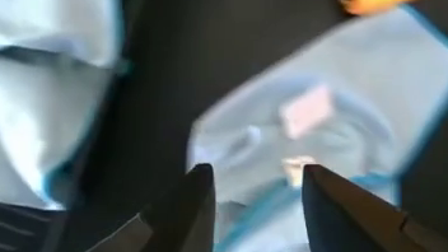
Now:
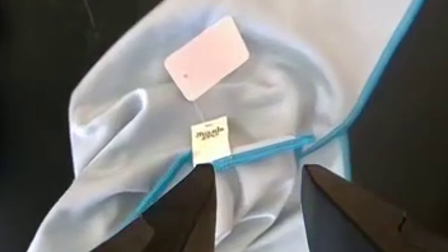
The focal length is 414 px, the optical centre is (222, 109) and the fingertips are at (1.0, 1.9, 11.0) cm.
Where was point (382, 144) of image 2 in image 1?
[423, 190]
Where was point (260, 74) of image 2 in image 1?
[339, 127]
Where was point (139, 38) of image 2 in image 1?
[259, 90]
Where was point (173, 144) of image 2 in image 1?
[272, 170]
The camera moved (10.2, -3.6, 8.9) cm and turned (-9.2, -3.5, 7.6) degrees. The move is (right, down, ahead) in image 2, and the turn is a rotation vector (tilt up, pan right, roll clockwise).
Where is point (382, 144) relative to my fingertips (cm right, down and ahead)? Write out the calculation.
Match in image 1: (423, 190)
Lens distortion: small
With the camera's turn undone = (423, 190) rotated by (9.2, 3.5, -7.6) degrees = (457, 95)
Parallax in x = 457 - 382 = 75 px
Pixels from centre = 457 - 222 = 235 px
Depth = (focal length * move right - pixels from centre * move ahead) / parallax = (414 * 10.2 - 235 * 8.9) / 75 = (4222.8 - 2091.5) / 75 = 2131.3 / 75 = 28.4 cm
Right of the camera = (x - centre x) * depth / focal length = (382 - 222) * 28.4 / 414 = 11.0 cm
Down from the camera = (y - centre y) * depth / focal length = (144 - 109) * 28.4 / 414 = 2.4 cm
Offset = (right, down, depth) - fingertips = (11.0, 2.4, 28.4) - (1.0, 1.9, 11.0) = (10.0, 0.5, 17.4) cm
Between the fingers? no
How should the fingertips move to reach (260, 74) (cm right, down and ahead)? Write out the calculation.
Match in image 1: (339, 127)
Lens distortion: small
With the camera's turn undone = (339, 127) rotated by (9.2, 3.5, -7.6) degrees = (365, 42)
Parallax in x = 365 - 260 = 105 px
Pixels from centre = 365 - 222 = 143 px
Depth = (focal length * move right - pixels from centre * move ahead) / parallax = (414 * 10.2 - 143 * 8.9) / 105 = (4222.8 - 1272.7) / 105 = 2950.1 / 105 = 28.1 cm
Right of the camera = (x - centre x) * depth / focal length = (260 - 222) * 28.1 / 414 = 2.6 cm
Down from the camera = (y - centre y) * depth / focal length = (74 - 109) * 28.1 / 414 = -2.4 cm
Offset = (right, down, depth) - fingertips = (2.6, -2.4, 28.1) - (1.0, 1.9, 11.0) = (1.6, -4.3, 17.1) cm
Between the fingers? no
